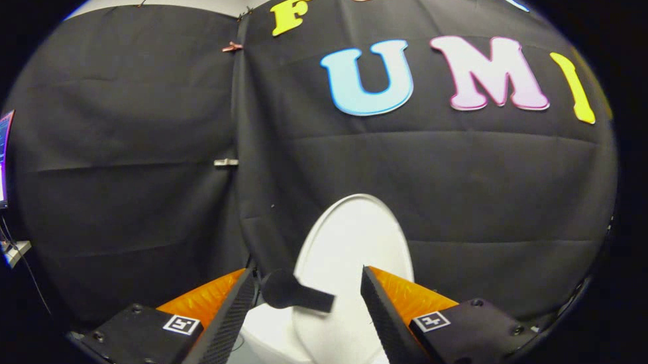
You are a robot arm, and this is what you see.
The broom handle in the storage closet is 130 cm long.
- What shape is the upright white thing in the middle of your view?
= It is a tall oval.
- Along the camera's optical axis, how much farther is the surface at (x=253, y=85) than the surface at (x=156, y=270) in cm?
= 32.4
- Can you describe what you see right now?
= I see my two gripper fingers with orange parts in front of a white fixture that looks like a toilet, with a dark object between them and colourful letters, including U and M, on a black backdrop.
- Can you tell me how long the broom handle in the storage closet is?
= The broom handle is 130 cm long.
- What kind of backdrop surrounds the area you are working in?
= The area is backed by black cloth hung up like a curtain.
